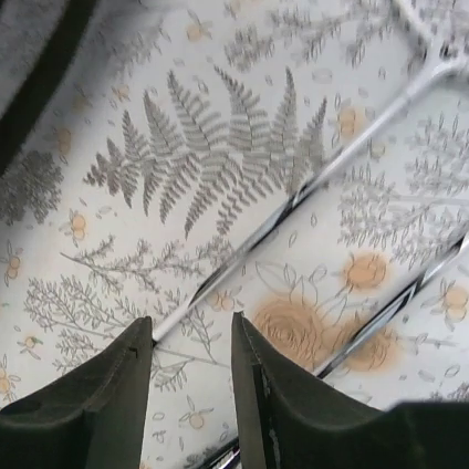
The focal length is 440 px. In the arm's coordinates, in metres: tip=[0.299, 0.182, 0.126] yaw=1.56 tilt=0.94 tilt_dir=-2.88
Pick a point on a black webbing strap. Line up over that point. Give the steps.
Black webbing strap: at (13, 127)
Spot straight below the gripper: (258, 307)
Gap right in the picture ~ -0.175 m
Gap up in the picture ~ 0.125 m
Picture right, in the arm's axes = (cos(yaw), sin(yaw)) = (cos(1.56), sin(1.56)) = (0.011, 1.000)
Picture up, in the arm's axes = (-sin(yaw), cos(yaw)) = (-1.000, 0.011)
Move = gap right * picture right + gap up * picture up = -0.175 * (0.011, 1.000) + 0.125 * (-1.000, 0.011) = (-0.127, -0.174) m
New position = tip + move = (0.299, 0.182) + (-0.127, -0.174) = (0.172, 0.008) m
Length of the move = sqrt((-0.127)**2 + (-0.174)**2) = 0.215 m
Lined up before moving (within 0.02 m)? 0.215 >= 0.02, so no
